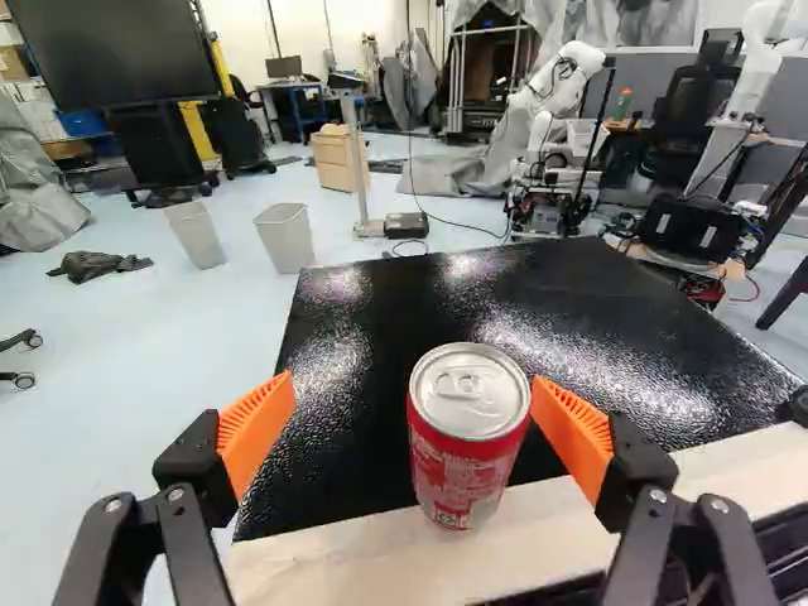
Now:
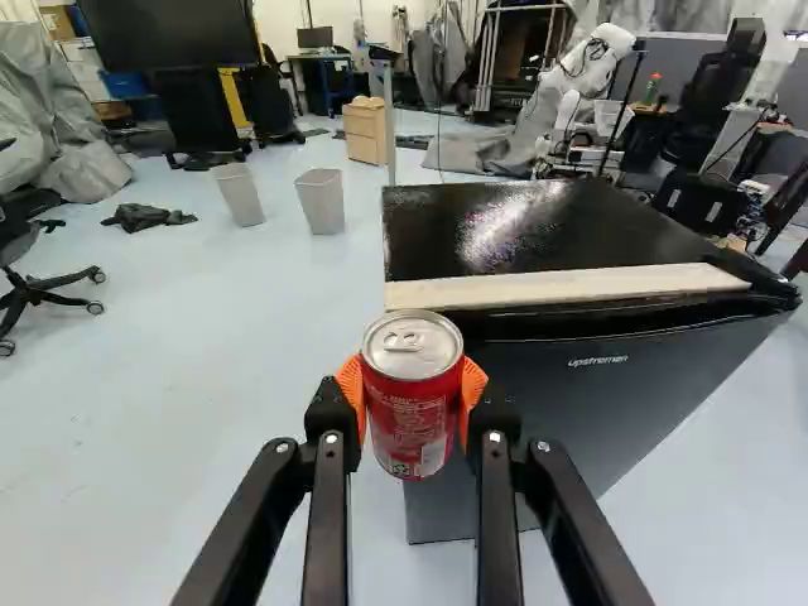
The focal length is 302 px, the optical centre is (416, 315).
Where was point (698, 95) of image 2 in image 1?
[674, 109]
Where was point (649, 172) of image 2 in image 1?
[627, 187]
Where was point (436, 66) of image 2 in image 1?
[407, 90]
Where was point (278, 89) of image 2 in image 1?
[244, 119]
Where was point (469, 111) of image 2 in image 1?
[442, 133]
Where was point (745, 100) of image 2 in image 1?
[729, 114]
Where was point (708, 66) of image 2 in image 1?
[682, 79]
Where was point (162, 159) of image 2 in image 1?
[122, 197]
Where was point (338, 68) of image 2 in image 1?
[310, 96]
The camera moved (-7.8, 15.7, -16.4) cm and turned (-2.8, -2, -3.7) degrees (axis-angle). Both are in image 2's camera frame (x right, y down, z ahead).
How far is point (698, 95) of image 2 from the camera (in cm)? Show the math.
In image 1: (674, 109)
Lens distortion: too large to triangulate
Depth ≈ 181.8 cm
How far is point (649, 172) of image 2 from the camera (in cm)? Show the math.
In image 1: (627, 187)
Lens distortion: small
Without the rotation = (627, 187) rotated by (2.8, 2, 3.7) degrees = (657, 181)
Disparity in y = 181 - 172 = 9 px, too small to triangulate
Depth ≈ 262.9 cm
